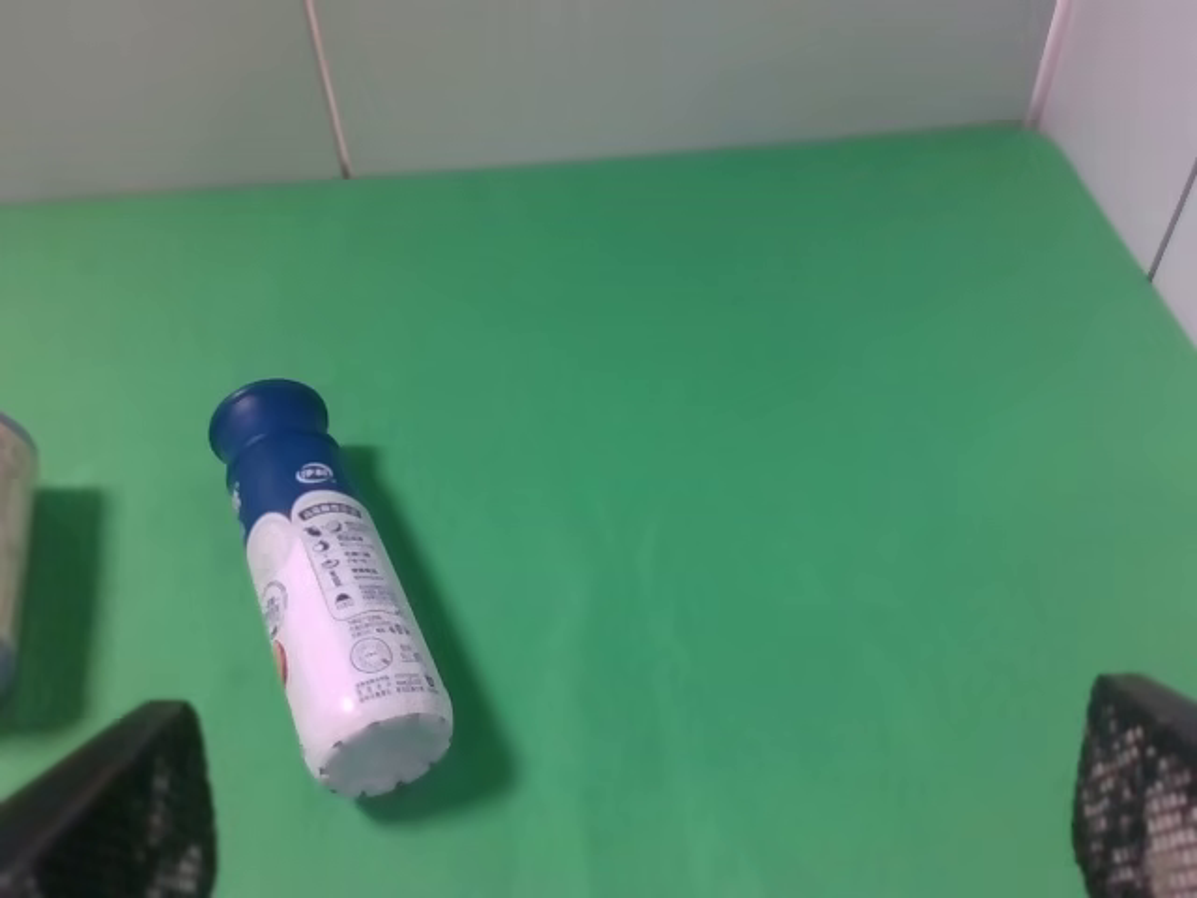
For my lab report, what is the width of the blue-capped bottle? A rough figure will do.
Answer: 5 cm
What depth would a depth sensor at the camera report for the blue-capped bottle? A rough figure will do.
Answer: 40 cm
